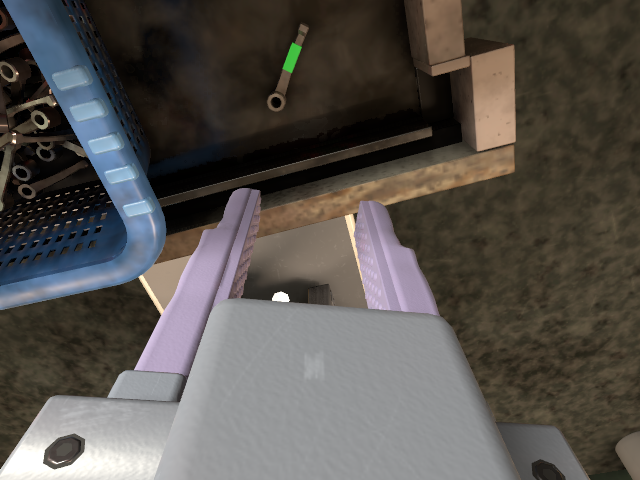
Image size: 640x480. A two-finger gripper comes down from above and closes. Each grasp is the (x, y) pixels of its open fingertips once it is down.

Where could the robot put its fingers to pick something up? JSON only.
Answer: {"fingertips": [[272, 115], [311, 15]]}

